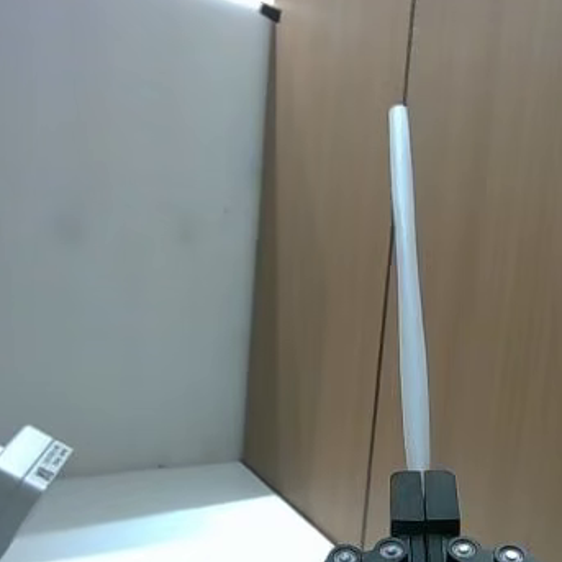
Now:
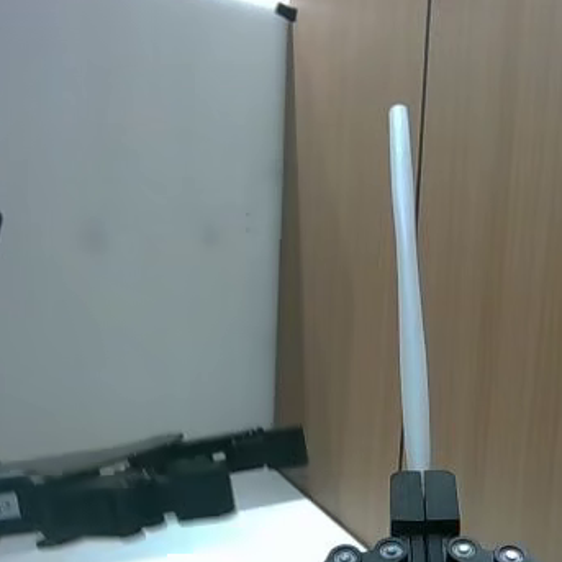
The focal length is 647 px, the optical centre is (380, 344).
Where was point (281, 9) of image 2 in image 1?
[265, 9]
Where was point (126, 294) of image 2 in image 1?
[101, 286]
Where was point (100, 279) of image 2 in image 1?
[75, 271]
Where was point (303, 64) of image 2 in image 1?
[286, 66]
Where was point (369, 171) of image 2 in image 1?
[347, 175]
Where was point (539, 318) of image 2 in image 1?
[507, 326]
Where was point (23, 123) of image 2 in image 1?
[2, 112]
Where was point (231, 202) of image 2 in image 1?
[209, 199]
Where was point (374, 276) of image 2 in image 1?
[349, 278]
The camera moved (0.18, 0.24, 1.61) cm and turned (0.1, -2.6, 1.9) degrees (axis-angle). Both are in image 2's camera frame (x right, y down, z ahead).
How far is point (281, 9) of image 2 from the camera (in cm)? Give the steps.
Same point in image 1: (265, 9)
Lens distortion: small
Without the rotation = (265, 9) rotated by (-0.1, 2.6, -1.9) degrees = (284, 16)
Shift in y = 16 - 9 = 7 px, too small to triangulate
Depth ≈ 88.9 cm
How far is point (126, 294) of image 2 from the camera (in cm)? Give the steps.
Same point in image 1: (101, 286)
Lens distortion: small
Without the rotation = (101, 286) rotated by (-0.1, 2.6, -1.9) degrees = (134, 297)
Shift in x = 134 - 126 = 8 px, too small to triangulate
Depth ≈ 86.6 cm
